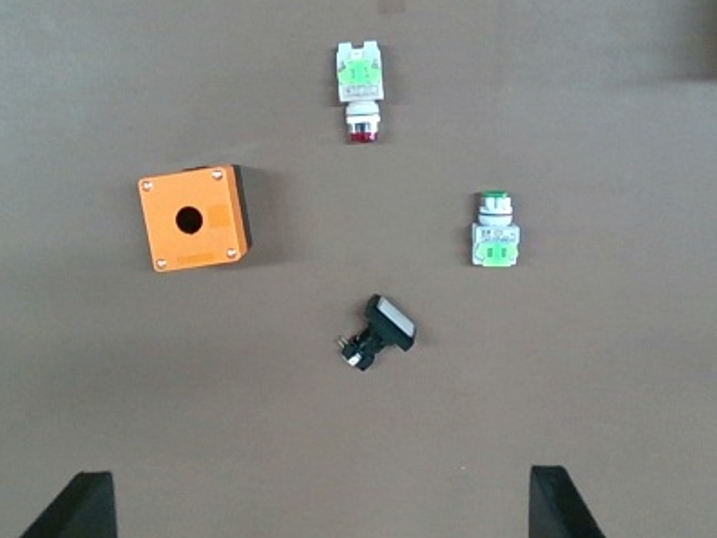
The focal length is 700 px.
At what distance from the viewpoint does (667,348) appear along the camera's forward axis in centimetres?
64.1

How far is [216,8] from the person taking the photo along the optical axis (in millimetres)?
587

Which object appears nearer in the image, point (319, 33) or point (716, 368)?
point (319, 33)

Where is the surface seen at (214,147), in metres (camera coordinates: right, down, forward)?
(-0.126, -0.107, 0.611)

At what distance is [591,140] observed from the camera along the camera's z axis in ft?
1.986

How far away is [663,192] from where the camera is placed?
2.013 feet

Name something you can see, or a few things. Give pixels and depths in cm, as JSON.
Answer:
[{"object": "red button", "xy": [359, 87], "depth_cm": 57.8}]

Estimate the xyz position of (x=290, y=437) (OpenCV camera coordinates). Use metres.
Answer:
(-0.063, 0.155, 0.662)

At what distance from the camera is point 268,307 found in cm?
63.8

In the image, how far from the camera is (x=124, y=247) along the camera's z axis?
62.9 centimetres

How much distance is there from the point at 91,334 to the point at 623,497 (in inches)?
20.35

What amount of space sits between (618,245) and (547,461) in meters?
0.211

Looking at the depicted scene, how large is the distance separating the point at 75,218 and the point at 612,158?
47.9 cm

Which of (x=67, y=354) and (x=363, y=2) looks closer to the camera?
(x=363, y=2)

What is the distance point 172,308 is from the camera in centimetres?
64.0

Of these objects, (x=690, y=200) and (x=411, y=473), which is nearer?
(x=690, y=200)

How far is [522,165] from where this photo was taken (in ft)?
2.003

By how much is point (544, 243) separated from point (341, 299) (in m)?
0.188
